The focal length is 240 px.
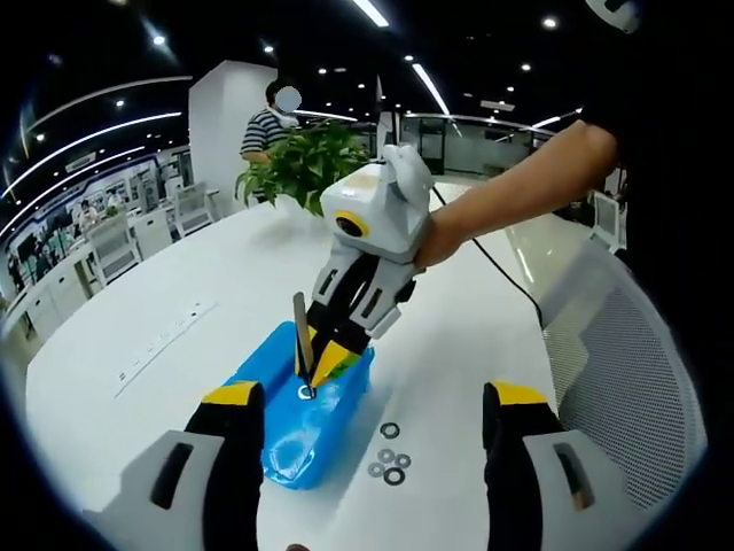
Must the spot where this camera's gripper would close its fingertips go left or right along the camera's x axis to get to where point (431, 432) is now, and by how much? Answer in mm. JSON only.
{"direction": "right", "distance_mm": 57}

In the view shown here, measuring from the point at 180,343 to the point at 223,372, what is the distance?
12.4cm

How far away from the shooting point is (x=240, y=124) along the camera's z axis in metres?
2.362

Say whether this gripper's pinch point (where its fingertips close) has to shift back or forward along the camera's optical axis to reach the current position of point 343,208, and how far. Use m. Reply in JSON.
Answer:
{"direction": "forward", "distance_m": 0.045}

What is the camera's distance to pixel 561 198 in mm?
185

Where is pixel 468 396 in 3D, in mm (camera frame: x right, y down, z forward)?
(110, 137, 238)

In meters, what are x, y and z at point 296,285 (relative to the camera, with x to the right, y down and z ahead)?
(-0.148, 0.016, 0.457)

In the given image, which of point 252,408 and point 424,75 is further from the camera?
point 424,75

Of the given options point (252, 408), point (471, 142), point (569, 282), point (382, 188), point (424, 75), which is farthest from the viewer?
point (471, 142)

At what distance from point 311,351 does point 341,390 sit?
87 mm

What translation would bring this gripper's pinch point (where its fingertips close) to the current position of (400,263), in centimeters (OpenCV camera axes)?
(1.9, -7.0, 8.0)

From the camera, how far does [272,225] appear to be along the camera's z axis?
2.663 ft

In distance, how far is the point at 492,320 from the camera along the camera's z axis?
0.350 m

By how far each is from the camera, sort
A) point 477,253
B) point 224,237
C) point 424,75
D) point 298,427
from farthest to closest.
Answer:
point 424,75 → point 224,237 → point 477,253 → point 298,427

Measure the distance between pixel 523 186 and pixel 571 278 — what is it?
23.5 cm

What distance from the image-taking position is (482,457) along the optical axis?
0.170 metres

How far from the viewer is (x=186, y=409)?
0.664ft

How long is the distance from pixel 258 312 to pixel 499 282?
1.510ft

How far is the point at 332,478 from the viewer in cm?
16.3

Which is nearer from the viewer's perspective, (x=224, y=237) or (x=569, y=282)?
(x=569, y=282)

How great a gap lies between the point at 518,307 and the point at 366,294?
12.67 inches

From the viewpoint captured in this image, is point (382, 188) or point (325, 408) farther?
point (325, 408)

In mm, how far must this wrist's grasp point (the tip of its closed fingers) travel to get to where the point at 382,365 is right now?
181

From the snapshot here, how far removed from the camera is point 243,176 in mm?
595

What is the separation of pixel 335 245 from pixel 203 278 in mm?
460

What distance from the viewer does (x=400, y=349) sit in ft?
1.022

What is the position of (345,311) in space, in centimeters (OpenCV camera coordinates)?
(-2.5, 3.2, 22.4)
